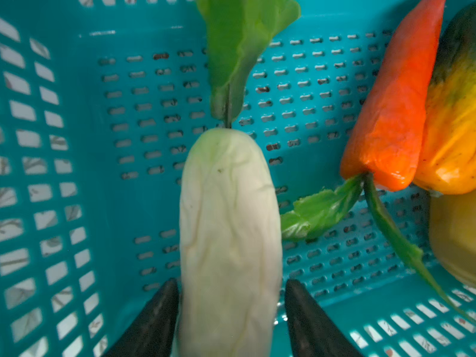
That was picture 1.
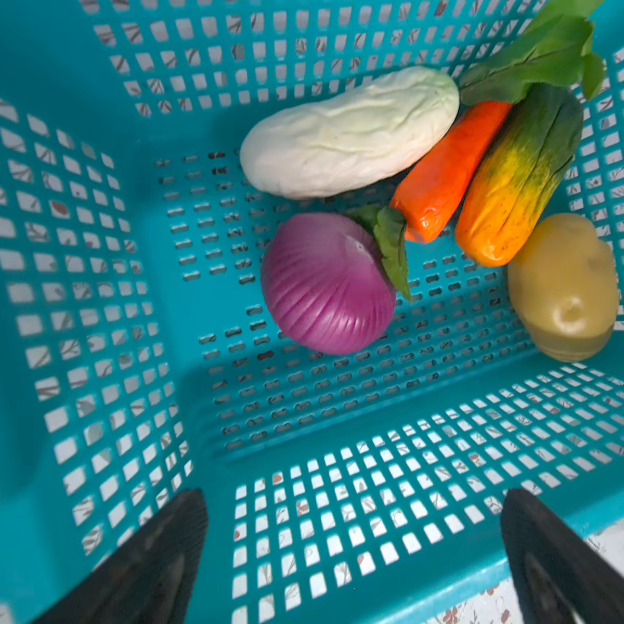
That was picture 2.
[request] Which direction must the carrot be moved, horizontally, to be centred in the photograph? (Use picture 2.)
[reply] left
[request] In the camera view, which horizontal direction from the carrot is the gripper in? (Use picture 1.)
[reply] left
